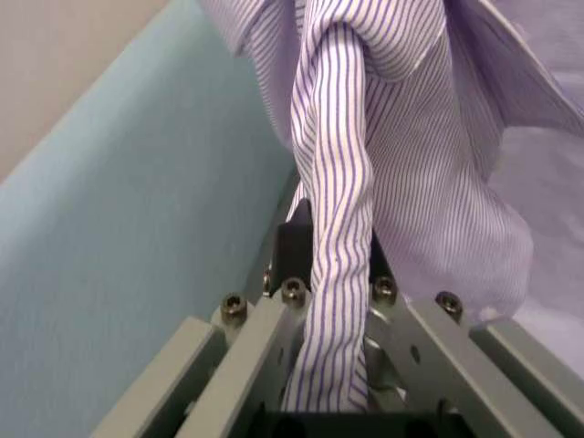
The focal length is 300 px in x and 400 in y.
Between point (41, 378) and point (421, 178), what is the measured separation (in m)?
0.430

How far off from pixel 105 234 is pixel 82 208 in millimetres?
39

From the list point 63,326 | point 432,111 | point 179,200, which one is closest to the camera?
point 432,111

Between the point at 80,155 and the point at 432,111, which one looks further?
the point at 80,155

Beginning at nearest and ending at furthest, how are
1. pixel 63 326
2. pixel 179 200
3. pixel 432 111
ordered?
pixel 432 111 → pixel 63 326 → pixel 179 200

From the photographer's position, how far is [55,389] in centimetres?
35.3

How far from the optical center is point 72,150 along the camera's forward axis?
0.365 meters

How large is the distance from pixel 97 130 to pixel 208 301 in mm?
291

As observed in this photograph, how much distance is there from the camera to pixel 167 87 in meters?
0.466

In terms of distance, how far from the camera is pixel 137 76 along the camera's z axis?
1.425 feet

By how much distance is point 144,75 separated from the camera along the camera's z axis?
0.441 m

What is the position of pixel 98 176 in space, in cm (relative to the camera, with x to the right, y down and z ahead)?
(-24.9, -4.3, 38.1)

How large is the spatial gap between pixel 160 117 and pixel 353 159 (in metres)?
0.429

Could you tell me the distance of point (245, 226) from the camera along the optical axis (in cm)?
64.6

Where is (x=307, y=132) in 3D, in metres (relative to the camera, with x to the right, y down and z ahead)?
(0.008, -0.028, 0.125)

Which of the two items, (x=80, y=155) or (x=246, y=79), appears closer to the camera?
(x=80, y=155)

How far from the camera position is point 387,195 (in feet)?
0.541

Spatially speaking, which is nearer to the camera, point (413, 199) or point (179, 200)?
point (413, 199)

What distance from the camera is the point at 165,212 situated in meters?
0.475

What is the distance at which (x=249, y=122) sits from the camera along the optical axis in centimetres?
63.7

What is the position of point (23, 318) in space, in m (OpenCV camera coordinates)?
(-0.293, 0.081, 0.323)

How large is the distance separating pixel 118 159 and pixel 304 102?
0.368 m

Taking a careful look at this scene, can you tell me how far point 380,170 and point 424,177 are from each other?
0.029 metres
